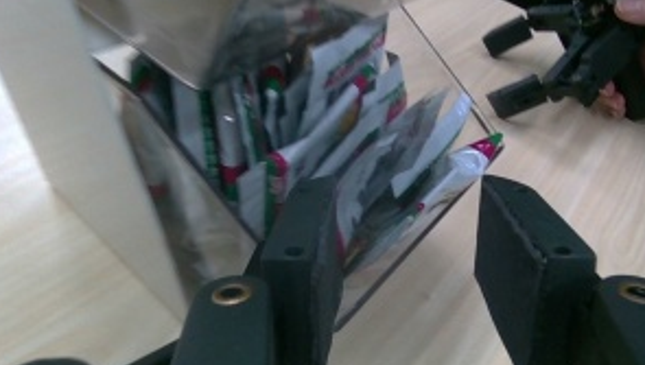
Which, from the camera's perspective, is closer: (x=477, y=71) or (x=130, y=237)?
(x=130, y=237)

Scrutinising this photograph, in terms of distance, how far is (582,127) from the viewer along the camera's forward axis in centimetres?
36.2

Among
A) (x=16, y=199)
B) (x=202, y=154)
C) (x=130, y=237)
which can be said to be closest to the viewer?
(x=202, y=154)

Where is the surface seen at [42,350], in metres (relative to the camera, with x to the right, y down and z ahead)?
(-0.116, 0.070, 0.206)

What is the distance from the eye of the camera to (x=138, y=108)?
145 mm

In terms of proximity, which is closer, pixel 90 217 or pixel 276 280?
pixel 276 280

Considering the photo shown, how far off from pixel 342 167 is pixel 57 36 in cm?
9.5

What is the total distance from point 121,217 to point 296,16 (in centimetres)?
11.9

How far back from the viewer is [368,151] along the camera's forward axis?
0.572 feet

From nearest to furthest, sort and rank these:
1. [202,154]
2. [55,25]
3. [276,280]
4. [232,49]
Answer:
[276,280] < [232,49] < [55,25] < [202,154]

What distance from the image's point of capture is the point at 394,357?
0.217m

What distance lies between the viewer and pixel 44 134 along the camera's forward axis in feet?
0.715

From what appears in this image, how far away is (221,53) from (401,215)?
0.087 m

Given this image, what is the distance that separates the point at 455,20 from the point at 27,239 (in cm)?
40.8

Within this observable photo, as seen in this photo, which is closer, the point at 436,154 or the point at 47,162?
the point at 436,154

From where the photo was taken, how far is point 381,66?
19.5 cm

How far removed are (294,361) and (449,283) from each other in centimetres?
18.8

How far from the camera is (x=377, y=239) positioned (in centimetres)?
16.6

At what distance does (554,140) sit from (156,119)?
303 millimetres

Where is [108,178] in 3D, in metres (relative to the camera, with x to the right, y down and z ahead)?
(-0.080, -0.002, 0.186)

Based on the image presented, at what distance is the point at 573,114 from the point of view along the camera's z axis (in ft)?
1.224

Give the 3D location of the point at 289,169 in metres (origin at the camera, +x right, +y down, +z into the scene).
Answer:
(-0.009, -0.004, 0.143)

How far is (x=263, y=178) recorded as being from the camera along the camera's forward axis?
141 millimetres
